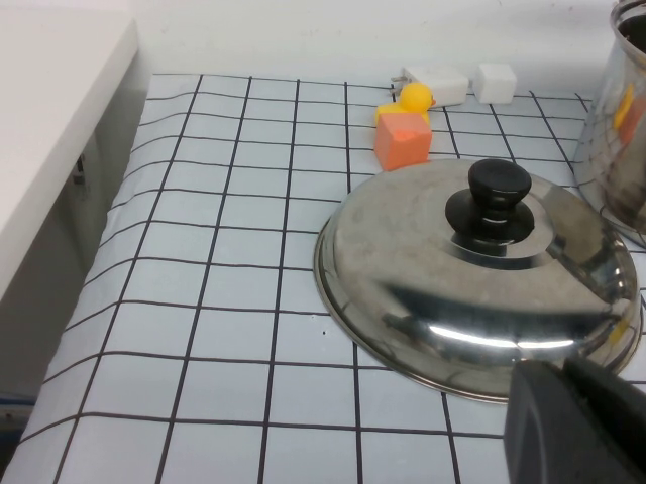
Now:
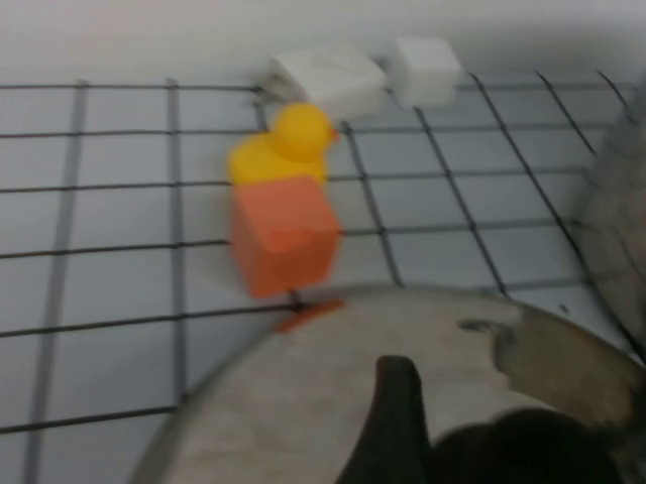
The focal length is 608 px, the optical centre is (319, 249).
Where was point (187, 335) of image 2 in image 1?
[351, 179]
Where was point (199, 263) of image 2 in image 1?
[358, 156]
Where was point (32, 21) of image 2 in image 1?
[280, 40]
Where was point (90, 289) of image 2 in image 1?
[305, 159]
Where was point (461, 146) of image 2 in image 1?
[515, 123]
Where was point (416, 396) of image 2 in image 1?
on the gripper
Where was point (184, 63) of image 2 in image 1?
[354, 69]
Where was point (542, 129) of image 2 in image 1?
[570, 120]
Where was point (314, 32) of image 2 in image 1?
[430, 56]
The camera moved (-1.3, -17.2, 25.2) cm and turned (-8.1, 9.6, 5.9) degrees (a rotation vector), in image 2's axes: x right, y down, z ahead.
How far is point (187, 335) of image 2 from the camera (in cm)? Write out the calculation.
Match in image 1: (351, 179)
Lens distortion: small
Without the rotation = (351, 179) rotated by (8.1, -9.6, -5.9) degrees = (236, 91)
Parallax in y = 91 - 335 = -244 px
Pixels from centre = 91 - 249 = -158 px
Depth = (focal length · move down - pixels from centre · move ahead) / parallax = (608 · (-17.2) - (-158) · 25.2) / (-244) = (-10457.6 - (-3981.6)) / (-244) = -6476 / (-244) = 26.5 cm
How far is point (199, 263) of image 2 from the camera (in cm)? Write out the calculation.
Match in image 1: (358, 156)
Lens distortion: small
Without the rotation = (358, 156) rotated by (8.1, -9.6, -5.9) degrees = (241, 66)
Parallax in y = 66 - 263 = -197 px
Pixels from centre = 66 - 249 = -183 px
Depth = (focal length · move down - pixels from centre · move ahead) / parallax = (608 · (-17.2) - (-183) · 25.2) / (-197) = (-10457.6 - (-4611.6)) / (-197) = -5846 / (-197) = 29.7 cm
